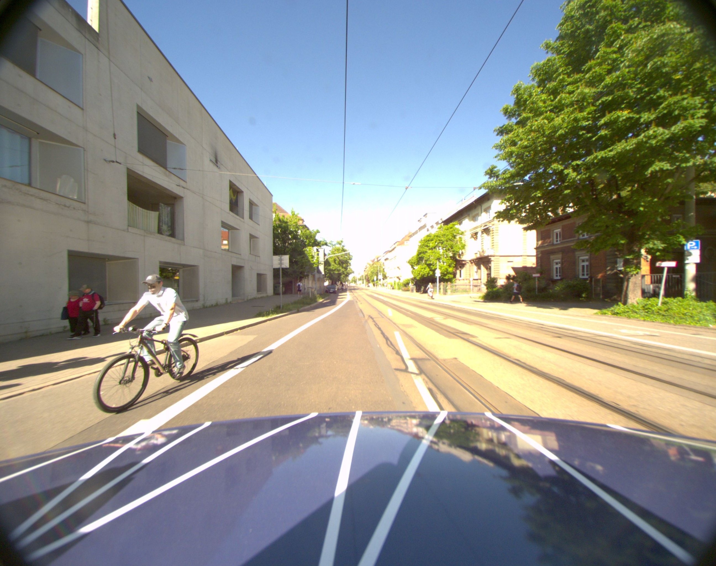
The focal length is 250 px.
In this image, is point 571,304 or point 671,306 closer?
point 671,306

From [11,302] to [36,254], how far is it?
1496 millimetres

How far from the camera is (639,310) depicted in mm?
10759

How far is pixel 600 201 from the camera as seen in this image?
1212cm

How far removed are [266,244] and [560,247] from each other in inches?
1146

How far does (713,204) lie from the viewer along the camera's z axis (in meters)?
18.3

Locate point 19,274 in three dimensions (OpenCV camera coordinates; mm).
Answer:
(-9580, -318, 7091)

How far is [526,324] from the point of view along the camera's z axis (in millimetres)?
9722

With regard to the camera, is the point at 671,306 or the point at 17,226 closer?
the point at 17,226

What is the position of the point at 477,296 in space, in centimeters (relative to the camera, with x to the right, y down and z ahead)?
(1302, 120, 2769)

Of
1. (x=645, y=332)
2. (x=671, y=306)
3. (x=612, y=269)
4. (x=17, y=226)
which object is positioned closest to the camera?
(x=17, y=226)

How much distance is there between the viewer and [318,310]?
56.2 feet

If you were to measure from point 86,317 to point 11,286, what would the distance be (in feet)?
6.20

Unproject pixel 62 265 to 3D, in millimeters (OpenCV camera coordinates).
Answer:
(-9609, -669, 8133)

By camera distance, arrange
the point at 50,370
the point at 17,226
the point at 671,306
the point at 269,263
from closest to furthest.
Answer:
the point at 50,370 < the point at 17,226 < the point at 671,306 < the point at 269,263

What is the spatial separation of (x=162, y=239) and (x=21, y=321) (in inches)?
249

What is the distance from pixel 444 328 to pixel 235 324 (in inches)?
332

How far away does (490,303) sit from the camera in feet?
65.5

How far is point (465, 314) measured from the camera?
500 inches

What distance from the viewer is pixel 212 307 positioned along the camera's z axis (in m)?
16.7

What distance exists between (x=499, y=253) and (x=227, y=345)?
32.7 meters

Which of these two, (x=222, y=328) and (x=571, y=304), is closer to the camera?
(x=222, y=328)

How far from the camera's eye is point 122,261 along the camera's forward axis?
10.4 meters
